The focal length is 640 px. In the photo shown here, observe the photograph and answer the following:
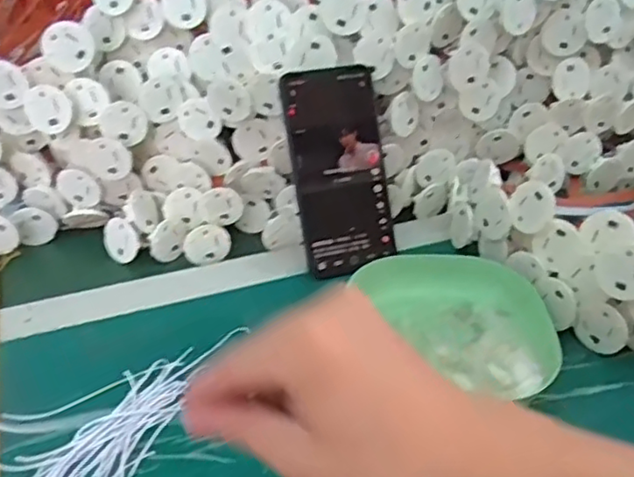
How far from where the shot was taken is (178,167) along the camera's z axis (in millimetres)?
571

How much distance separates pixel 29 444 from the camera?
1.304 ft

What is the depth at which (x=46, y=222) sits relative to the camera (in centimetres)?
56.0

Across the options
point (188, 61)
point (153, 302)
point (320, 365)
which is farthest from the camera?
point (188, 61)

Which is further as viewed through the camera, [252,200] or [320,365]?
[252,200]

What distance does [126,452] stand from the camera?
38.6 centimetres

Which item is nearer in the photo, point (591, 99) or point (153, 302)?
point (153, 302)

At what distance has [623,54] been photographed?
0.575 metres

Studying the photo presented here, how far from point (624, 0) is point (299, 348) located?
18.71 inches

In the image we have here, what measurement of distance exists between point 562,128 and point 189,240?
0.341 m

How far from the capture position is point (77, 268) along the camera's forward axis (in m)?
0.577

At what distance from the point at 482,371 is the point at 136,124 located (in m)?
0.341

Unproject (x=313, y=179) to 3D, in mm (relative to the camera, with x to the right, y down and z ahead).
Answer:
(-3, -47, 514)

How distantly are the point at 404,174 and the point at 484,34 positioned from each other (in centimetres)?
13.6

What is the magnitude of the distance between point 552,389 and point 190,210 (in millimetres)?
325

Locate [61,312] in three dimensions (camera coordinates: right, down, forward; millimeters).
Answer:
(-194, 56, 488)

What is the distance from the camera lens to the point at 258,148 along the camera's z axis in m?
0.563

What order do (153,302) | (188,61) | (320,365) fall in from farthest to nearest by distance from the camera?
(188,61) → (153,302) → (320,365)

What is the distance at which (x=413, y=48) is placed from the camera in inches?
21.15

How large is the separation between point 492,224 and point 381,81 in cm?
15.5

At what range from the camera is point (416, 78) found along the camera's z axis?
545mm

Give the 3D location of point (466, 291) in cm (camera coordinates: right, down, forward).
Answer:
(11.3, 4.0, 48.7)
